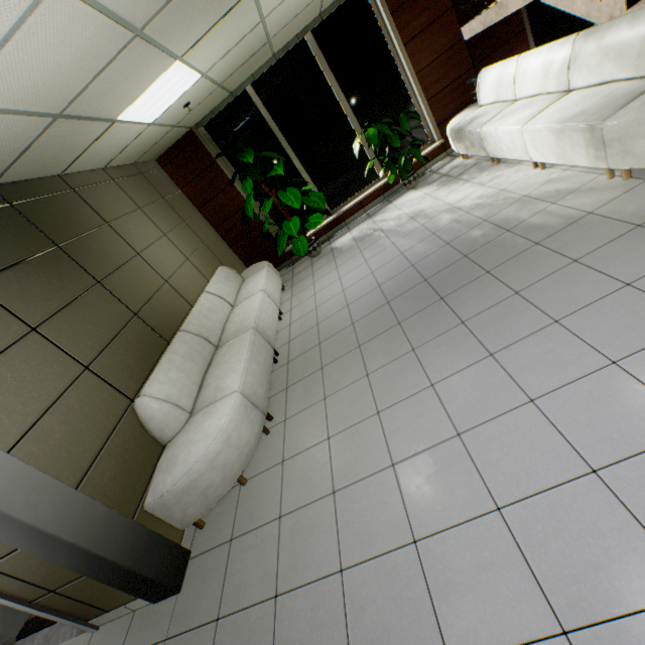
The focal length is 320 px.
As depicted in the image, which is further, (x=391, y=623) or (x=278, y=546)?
(x=278, y=546)

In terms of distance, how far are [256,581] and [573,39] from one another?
599 centimetres

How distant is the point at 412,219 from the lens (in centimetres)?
534

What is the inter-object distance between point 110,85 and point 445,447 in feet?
13.6

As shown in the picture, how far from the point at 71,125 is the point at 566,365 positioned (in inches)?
182

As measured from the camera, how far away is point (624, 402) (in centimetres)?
175

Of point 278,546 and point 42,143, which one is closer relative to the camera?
point 278,546

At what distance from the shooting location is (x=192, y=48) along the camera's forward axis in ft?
11.3

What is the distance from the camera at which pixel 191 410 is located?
3.34 metres

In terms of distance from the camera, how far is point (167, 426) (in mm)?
3115

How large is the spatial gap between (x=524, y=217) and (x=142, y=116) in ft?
15.6

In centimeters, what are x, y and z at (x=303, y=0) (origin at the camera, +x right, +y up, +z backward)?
(-26, 444, -445)

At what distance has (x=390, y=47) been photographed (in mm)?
5965

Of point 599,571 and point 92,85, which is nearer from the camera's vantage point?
point 599,571

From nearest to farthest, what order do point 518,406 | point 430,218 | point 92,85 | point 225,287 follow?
point 518,406 < point 92,85 < point 430,218 < point 225,287

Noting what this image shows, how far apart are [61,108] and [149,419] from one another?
2813 millimetres

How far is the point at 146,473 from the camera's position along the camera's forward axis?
9.36 ft

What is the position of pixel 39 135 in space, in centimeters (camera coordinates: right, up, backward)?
(-253, 167, -288)

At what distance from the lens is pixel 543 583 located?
1432 mm

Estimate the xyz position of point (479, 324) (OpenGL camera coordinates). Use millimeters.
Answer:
(1352, -13, -2783)

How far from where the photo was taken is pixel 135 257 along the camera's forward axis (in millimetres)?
4312

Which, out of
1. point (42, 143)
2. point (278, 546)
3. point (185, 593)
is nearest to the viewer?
point (278, 546)

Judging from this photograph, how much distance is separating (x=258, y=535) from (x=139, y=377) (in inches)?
76.9
